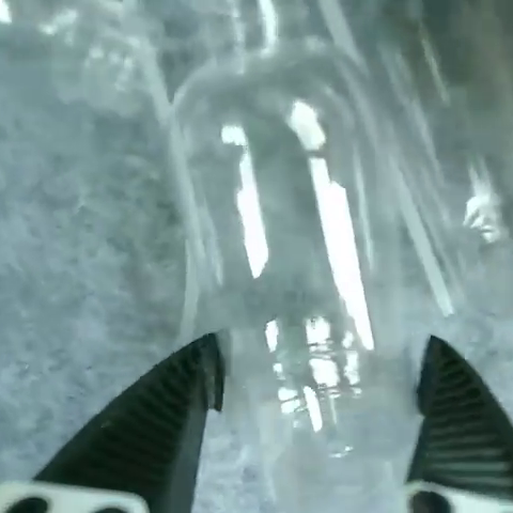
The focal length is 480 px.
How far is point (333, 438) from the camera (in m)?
0.142
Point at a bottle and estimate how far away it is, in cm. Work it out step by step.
Position in the image: (286, 157)
Opposite edges: (193, 261), (398, 251)
Apparent size = √((398 − 193)² + (261 − 251)²) = 205 px
Physical size ≈ 5.2 cm
Depth = focal length × physical size ÷ apparent size = 480 × 5.2 ÷ 205 = 12.2 cm
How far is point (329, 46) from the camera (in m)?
0.106
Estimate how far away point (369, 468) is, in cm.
14.7
